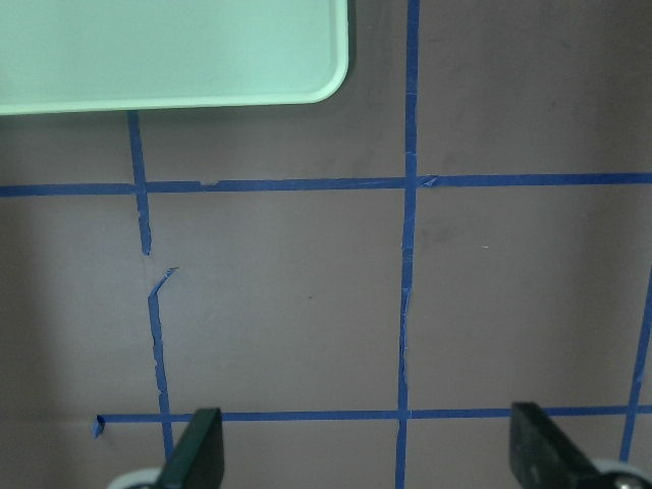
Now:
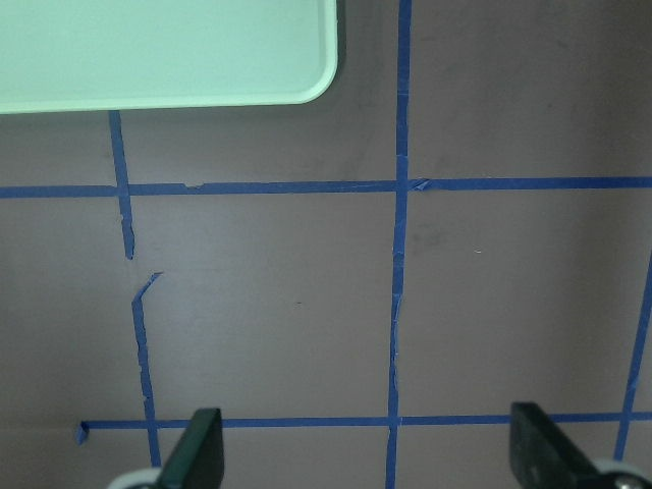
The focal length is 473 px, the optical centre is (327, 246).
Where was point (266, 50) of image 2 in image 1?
[279, 52]
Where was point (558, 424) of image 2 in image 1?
[563, 420]
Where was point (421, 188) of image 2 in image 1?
[429, 185]
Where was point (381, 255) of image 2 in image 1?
[390, 250]
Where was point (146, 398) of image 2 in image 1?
[160, 392]
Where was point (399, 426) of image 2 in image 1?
[409, 419]
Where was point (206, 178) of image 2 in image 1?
[221, 176]
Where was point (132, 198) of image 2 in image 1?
[150, 195]
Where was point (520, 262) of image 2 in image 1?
[526, 257]
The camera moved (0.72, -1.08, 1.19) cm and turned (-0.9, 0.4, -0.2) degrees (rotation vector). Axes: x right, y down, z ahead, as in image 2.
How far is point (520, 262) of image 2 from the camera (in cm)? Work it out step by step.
In image 1: (526, 257)
Lens distortion: small
Corrected for the turn = (526, 257) rotated by (0.9, -0.4, 0.2) degrees = (522, 250)
Shift in y = 250 - 262 = -12 px
Pixels from centre = 250 - 246 = 4 px
Depth = (focal length · move down - pixels from centre · move ahead) / shift = (473 · (-1.08) - 4 · 1.19) / (-12) = (-510.84 - 4.76) / (-12) = -515.6 / (-12) = 43.0 cm
